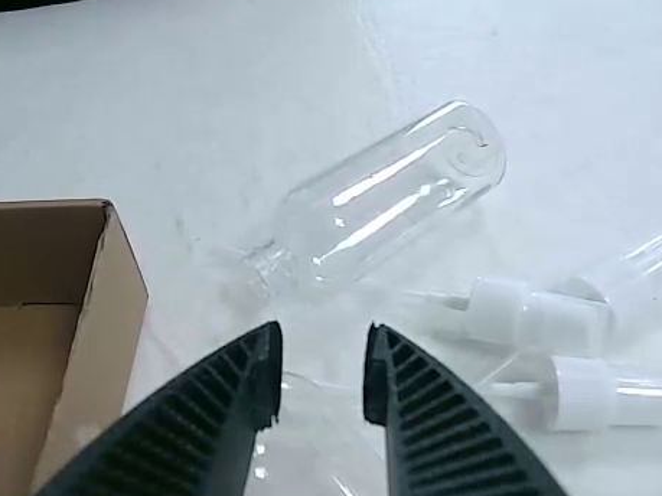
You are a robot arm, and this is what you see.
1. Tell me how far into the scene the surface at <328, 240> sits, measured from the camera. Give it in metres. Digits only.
0.325
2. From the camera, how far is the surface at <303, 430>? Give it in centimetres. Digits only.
27.1
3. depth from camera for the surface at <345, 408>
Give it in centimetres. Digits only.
27.6
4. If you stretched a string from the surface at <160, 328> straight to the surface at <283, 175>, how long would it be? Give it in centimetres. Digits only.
11.3
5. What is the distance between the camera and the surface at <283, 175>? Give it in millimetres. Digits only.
362
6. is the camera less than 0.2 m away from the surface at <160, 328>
No
